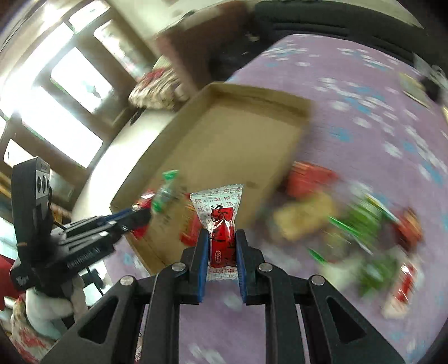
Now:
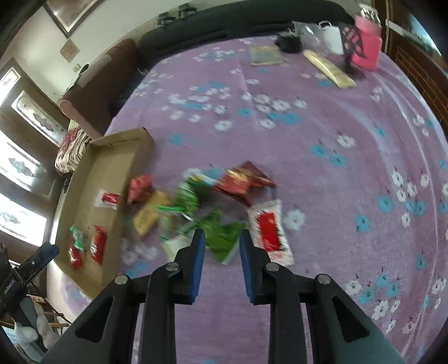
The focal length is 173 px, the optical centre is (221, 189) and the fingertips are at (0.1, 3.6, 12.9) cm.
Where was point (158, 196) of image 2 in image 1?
[322, 200]
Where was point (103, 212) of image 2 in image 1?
[217, 177]
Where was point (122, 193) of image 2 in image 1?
[279, 173]
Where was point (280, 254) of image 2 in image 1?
[401, 306]
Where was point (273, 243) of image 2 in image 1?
[404, 293]
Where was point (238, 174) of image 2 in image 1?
[414, 221]
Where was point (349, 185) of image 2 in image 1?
out of view
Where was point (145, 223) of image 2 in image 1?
[297, 227]
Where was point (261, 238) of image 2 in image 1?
[401, 287]
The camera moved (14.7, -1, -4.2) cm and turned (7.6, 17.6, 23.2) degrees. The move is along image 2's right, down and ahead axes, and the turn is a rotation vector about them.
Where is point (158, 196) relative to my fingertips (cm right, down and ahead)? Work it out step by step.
In image 1: (322, 200)
Lens distortion: too large to triangulate
Depth by eye ≈ 23.4 cm
Right of the camera ≈ -9.0 cm
Down from the camera ≈ 1.0 cm
From the fingertips = (right, down, depth) - fingertips = (-9.0, 1.0, 23.4) - (0.1, 3.6, 12.9) = (-9.1, -2.6, 10.5) cm
If I closed now, would that point be between the fingertips? no
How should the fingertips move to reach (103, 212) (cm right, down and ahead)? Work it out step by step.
In image 1: (217, 177)
Lens distortion: too large to triangulate
Depth by eye ≈ 26.4 cm
Right of the camera ≈ -22.0 cm
Down from the camera ≈ 4.2 cm
From the fingertips = (right, down, depth) - fingertips = (-22.0, 4.2, 26.4) - (0.1, 3.6, 12.9) = (-22.1, 0.6, 13.5) cm
If I closed now, would that point be between the fingertips? no
